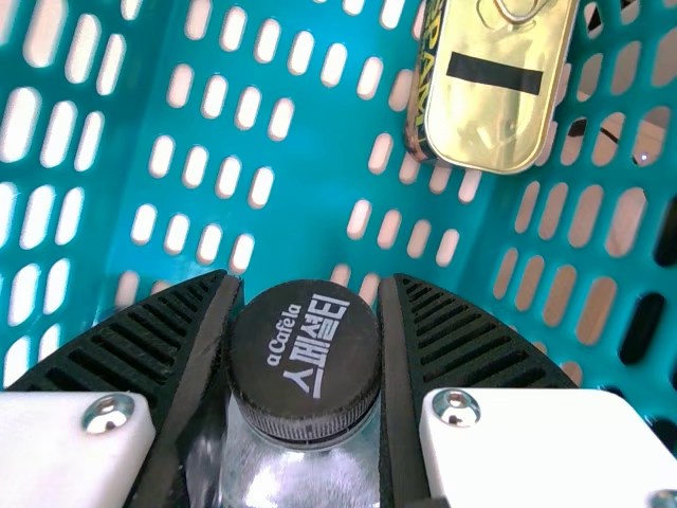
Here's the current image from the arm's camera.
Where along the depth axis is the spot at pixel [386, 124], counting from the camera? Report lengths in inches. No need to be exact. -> Roughly 9 in from the viewpoint.
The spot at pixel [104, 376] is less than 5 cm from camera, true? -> no
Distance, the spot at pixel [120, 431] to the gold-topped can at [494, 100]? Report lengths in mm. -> Estimated: 178 mm.
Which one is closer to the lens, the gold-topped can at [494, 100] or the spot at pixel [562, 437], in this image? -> Should be the spot at pixel [562, 437].
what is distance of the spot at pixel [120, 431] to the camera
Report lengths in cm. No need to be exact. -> About 6 cm.
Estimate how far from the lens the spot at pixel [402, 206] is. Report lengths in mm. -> I'd say 230 mm.
